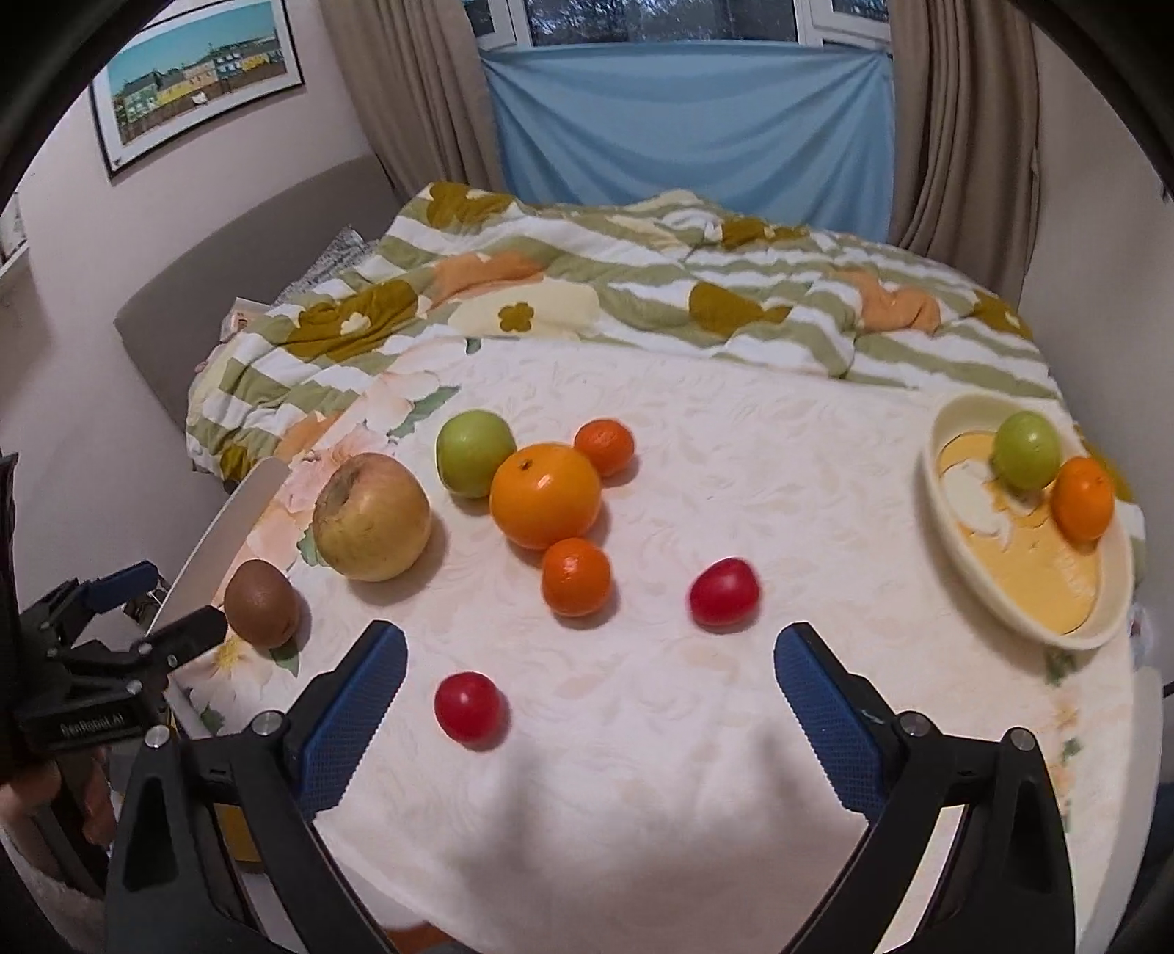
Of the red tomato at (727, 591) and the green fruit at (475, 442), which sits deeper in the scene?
That would be the green fruit.
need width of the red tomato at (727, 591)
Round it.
Somewhere near 3 cm.
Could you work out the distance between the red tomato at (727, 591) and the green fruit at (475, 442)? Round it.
Estimated: 16 cm.
